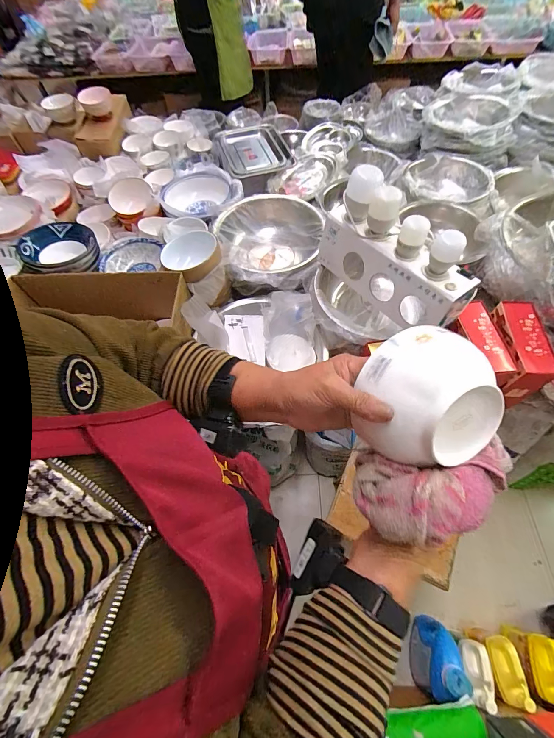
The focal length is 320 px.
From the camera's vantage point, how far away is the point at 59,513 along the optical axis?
7.22 inches

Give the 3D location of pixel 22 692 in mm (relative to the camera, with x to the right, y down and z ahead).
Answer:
(-103, 131, 131)

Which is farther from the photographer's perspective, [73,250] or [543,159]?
[543,159]

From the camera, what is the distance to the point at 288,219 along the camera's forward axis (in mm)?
1105

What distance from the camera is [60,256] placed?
947mm

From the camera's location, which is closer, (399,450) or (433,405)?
(433,405)

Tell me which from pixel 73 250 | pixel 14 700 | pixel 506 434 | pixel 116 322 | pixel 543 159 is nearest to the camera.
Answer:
pixel 14 700

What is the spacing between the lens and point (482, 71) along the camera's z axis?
142.1cm

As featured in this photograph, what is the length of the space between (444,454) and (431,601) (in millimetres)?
1147

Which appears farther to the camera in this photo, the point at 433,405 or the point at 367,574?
the point at 367,574

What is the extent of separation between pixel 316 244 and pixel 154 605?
3.280ft

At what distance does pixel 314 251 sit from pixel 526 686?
131.2 centimetres

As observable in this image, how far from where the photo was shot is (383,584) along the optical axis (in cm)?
29.1

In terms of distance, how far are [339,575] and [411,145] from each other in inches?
62.92

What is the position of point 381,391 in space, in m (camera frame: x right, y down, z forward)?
(0.096, 0.020, 0.297)

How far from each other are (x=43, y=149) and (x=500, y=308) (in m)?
1.677

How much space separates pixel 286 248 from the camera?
114.1 centimetres

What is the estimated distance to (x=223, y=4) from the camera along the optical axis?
1449mm

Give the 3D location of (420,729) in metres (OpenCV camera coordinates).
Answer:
(0.328, 0.829, 0.743)

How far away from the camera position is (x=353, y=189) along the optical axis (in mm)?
772

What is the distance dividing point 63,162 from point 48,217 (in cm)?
36.0

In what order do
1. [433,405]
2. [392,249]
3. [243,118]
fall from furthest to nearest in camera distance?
[243,118]
[392,249]
[433,405]

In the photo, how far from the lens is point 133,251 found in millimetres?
983
